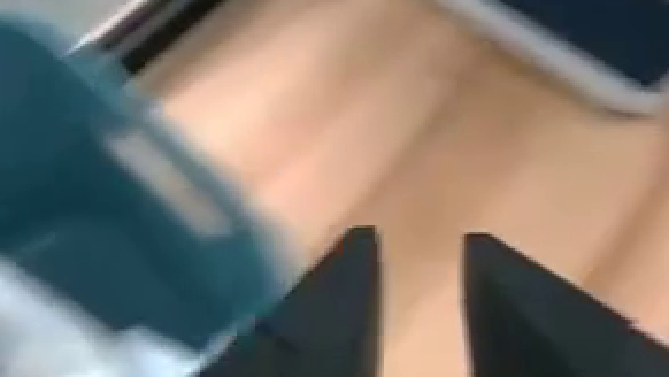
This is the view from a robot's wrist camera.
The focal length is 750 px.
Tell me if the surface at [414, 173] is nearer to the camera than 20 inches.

yep

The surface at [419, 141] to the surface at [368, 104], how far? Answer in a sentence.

From the surface at [419, 141] to the surface at [368, 104] it is 1.6 inches.

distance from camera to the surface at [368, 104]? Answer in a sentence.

The surface at [368, 104] is at a depth of 17.5 inches.

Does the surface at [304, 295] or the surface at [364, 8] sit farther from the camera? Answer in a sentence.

Comparing the surface at [304, 295] with the surface at [364, 8], the object at greater depth is the surface at [364, 8].

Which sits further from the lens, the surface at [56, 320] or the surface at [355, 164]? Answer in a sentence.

Of the surface at [355, 164] and the surface at [56, 320], the one with the larger depth is the surface at [355, 164].

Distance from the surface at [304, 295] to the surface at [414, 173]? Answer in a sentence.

A straight line from the surface at [414, 173] to the surface at [304, 295] would be 13.2 inches long.

